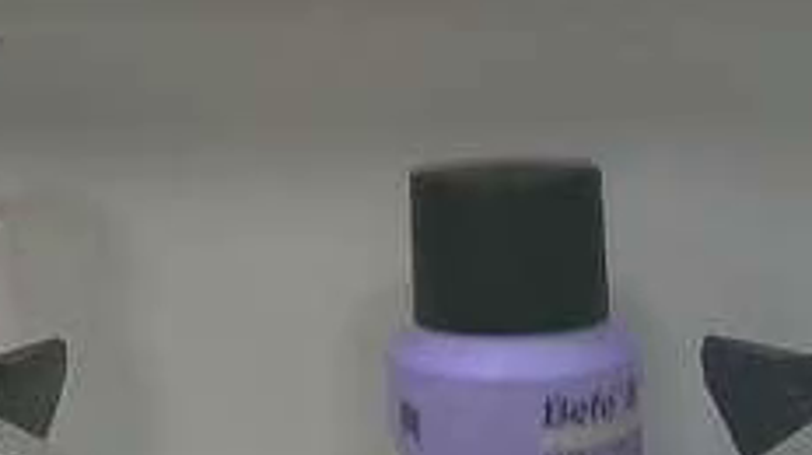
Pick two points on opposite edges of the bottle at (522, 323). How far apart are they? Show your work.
True size ≈ 3.3 cm
Endpoints: (414, 323), (614, 323)
Size in pixels = 614 − 414 = 200 px
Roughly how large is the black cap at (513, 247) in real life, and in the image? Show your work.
True size ≈ 3.1 cm
Endpoints: (416, 251), (605, 245)
Size in pixels = √((605 − 416)² + (251 − 245)²) = 189 px
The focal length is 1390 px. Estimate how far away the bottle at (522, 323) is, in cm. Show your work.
Distance from the camera = focal length × true size ÷ size in pixels = 1390 × 3.3 ÷ 200 = 22.9 cm
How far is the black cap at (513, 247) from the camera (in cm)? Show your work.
Distance from the camera = focal length × true size ÷ size in pixels = 1390 × 3.1 ÷ 189 = 22.8 cm
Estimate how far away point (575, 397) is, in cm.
22.3
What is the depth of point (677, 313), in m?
0.28
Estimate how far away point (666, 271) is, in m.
0.28
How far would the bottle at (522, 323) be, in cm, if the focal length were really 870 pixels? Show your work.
Distance from the camera = focal length × true size ÷ size in pixels = 870 × 3.3 ÷ 200 = 14.4 cm
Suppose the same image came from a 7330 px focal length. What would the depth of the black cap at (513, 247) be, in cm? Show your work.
Distance from the camera = focal length × true size ÷ size in pixels = 7330 × 3.1 ÷ 189 = 120.2 cm
